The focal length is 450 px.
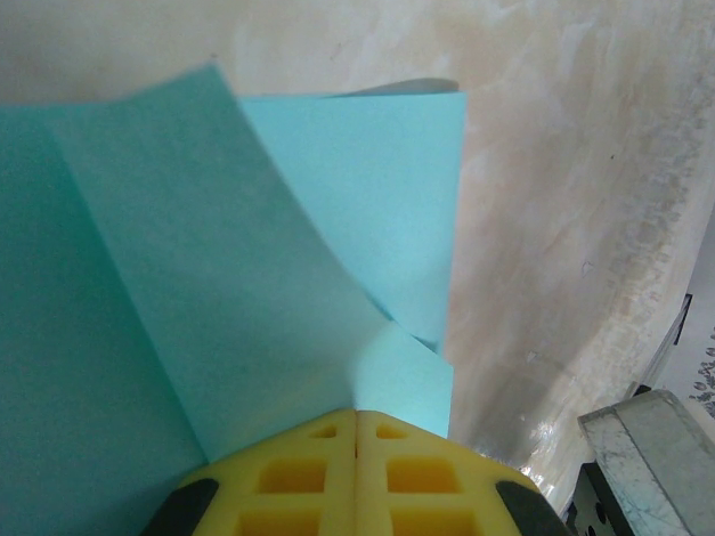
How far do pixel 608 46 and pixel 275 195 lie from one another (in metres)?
0.135

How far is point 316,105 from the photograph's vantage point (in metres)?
0.065

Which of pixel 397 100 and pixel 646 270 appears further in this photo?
pixel 646 270

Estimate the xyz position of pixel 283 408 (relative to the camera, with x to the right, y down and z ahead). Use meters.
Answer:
(-0.013, 0.024, 0.078)

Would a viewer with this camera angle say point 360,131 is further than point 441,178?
No

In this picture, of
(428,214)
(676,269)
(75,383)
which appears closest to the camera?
(75,383)

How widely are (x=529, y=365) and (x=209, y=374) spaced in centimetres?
14.2

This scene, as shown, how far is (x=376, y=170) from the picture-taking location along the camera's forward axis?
3.09 inches

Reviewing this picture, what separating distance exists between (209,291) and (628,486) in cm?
9.8

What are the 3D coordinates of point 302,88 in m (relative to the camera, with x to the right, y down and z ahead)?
(-0.008, -0.025, 0.063)

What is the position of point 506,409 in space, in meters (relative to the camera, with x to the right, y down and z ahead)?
(0.056, 0.054, 0.169)

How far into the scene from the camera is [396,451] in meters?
0.073

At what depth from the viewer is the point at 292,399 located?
7.8 centimetres

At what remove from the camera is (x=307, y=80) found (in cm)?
6.3

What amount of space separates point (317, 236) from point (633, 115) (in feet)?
0.572

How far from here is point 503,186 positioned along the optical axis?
0.116 m

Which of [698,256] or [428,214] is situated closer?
[428,214]

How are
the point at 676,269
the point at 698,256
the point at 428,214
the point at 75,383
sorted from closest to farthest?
the point at 75,383 → the point at 428,214 → the point at 676,269 → the point at 698,256

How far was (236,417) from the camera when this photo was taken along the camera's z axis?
0.071 metres

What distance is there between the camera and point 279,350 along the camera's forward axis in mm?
73

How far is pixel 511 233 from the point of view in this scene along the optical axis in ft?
0.419

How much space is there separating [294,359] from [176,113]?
4.3cm
